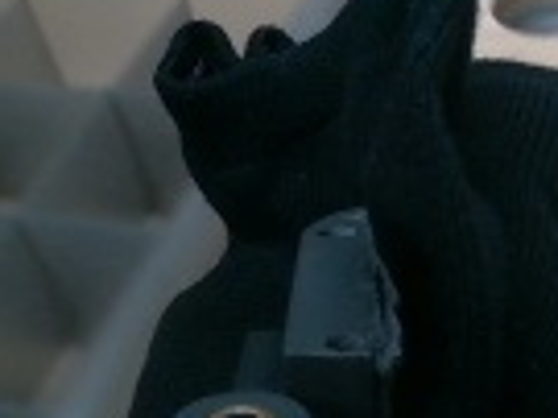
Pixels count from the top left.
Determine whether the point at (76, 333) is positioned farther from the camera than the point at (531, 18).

no

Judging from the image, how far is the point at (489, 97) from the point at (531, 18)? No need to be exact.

29 centimeters

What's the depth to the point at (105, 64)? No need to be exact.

37 centimeters

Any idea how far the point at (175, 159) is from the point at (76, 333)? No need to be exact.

7 centimeters

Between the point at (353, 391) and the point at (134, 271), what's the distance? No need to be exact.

20 centimeters

